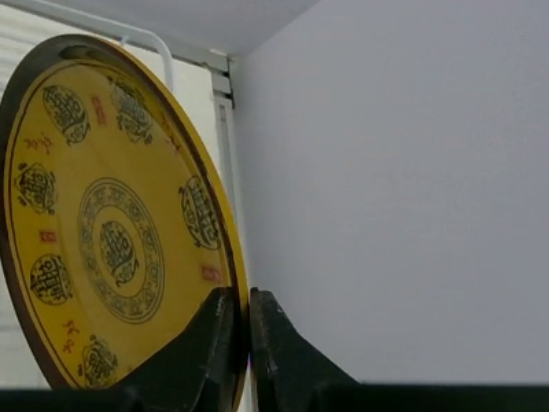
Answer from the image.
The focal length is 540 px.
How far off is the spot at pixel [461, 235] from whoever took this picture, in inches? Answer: Approximately 17.8 inches.
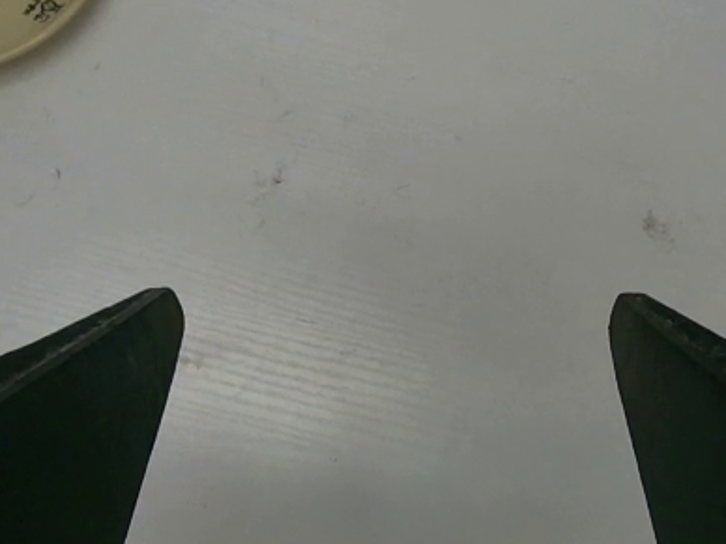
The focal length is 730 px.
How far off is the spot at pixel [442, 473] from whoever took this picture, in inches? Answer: Approximately 12.8 inches.
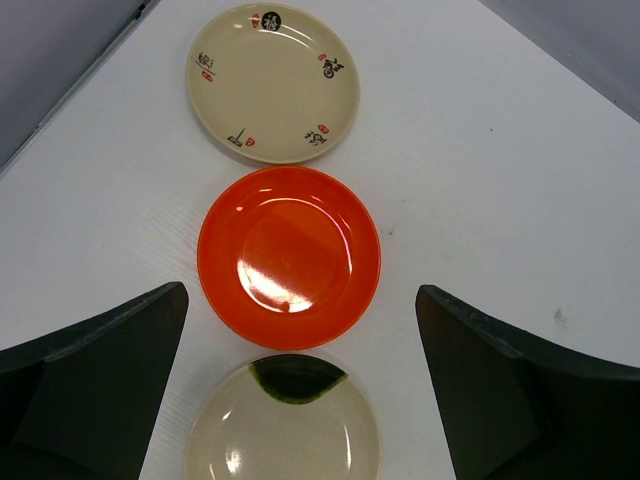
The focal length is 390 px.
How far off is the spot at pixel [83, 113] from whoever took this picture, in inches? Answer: Approximately 12.6 inches.
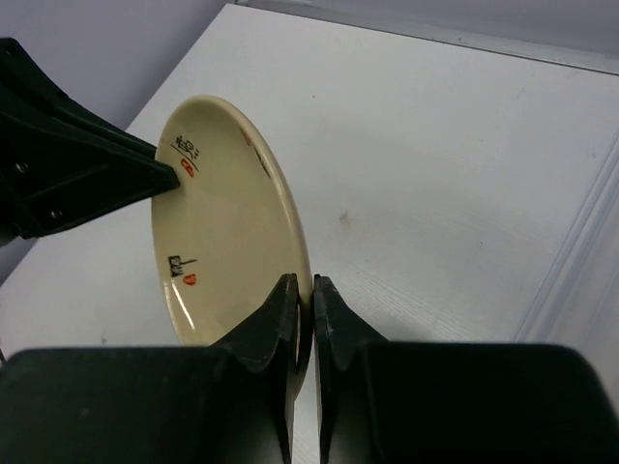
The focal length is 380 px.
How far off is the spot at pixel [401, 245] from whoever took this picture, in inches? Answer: Approximately 15.2 inches.
